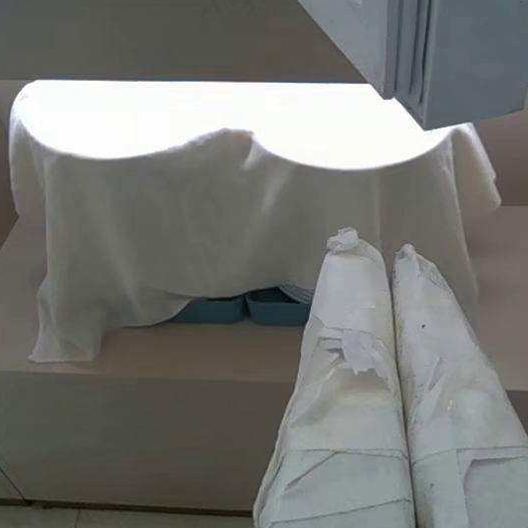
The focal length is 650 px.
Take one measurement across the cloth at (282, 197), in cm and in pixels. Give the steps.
Real size ~ 58.2 cm
Endpoints: (30, 224), (494, 175)
Size in pixels = sqrt((494 - 30)**2 + (224 - 175)**2) = 467 px
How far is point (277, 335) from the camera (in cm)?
82.5
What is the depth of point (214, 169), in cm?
68.6
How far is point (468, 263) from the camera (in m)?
0.755
